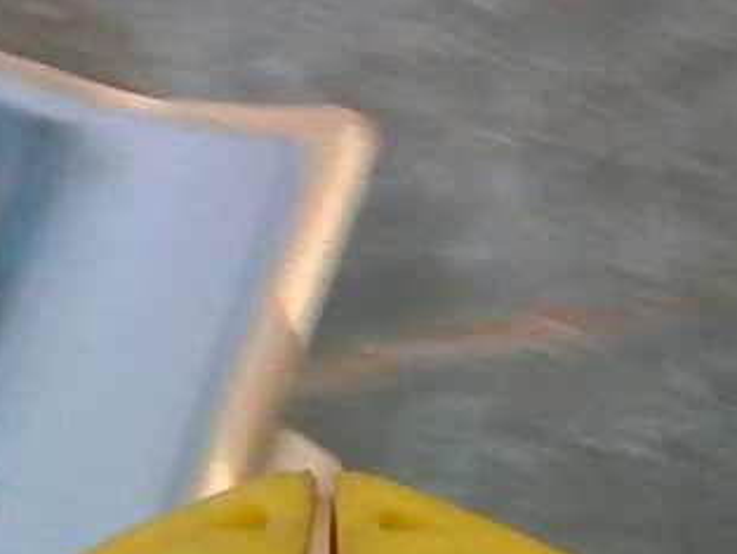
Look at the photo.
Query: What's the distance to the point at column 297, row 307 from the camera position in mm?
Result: Around 156 mm.
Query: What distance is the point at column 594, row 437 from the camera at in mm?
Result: About 148 mm from the camera.
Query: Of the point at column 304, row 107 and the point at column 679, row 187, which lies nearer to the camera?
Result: I'd say the point at column 679, row 187.
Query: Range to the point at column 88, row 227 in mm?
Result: 169 mm or so.
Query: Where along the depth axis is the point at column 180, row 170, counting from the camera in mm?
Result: Close to 164 mm.
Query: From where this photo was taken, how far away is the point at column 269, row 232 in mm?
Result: The point at column 269, row 232 sits about 156 mm away.
